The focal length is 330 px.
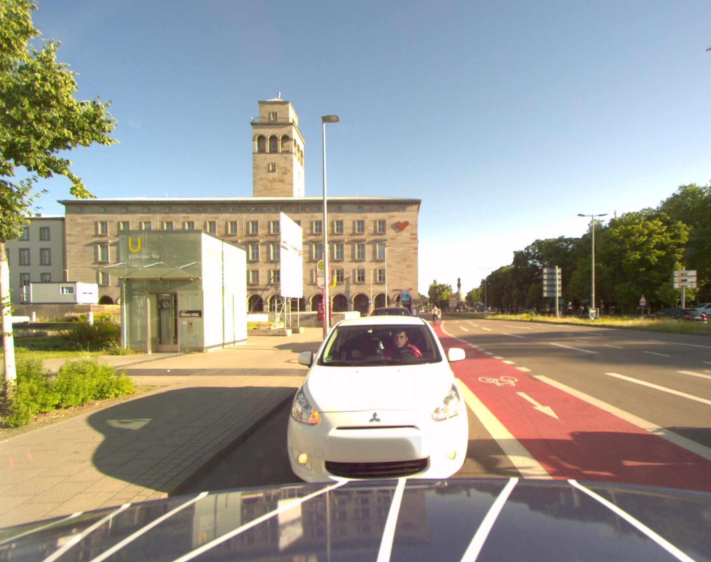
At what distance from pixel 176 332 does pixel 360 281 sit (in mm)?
44994

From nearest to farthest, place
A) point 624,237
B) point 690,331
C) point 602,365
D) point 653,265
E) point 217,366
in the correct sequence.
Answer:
point 602,365, point 217,366, point 690,331, point 653,265, point 624,237

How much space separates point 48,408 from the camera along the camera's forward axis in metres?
5.28

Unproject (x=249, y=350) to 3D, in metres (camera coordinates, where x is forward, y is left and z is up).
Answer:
(13.47, 4.01, -2.77)

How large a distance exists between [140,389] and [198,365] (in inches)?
108

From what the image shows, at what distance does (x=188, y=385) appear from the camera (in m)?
7.53

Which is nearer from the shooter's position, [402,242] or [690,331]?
[690,331]

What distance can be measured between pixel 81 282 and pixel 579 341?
196 ft

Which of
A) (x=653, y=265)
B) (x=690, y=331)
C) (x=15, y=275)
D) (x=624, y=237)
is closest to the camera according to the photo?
(x=690, y=331)

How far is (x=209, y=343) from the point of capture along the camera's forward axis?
12475 mm

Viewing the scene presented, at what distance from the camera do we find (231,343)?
1398 cm

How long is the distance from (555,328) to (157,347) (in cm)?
2211

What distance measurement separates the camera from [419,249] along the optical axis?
55.9 m

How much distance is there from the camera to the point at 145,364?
1072 cm

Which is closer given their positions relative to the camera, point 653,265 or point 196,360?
point 196,360

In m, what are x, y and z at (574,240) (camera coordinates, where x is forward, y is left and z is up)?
(66.50, -47.79, 8.90)

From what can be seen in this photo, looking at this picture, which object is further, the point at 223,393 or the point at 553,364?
the point at 553,364

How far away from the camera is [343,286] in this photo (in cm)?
5701

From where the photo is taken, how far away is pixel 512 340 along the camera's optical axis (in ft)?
48.0

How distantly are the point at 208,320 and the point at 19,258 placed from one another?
7721cm

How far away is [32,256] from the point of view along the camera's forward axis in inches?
2681

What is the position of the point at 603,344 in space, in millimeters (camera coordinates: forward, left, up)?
(11822, -10063, -2520)

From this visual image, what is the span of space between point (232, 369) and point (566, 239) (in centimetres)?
7991
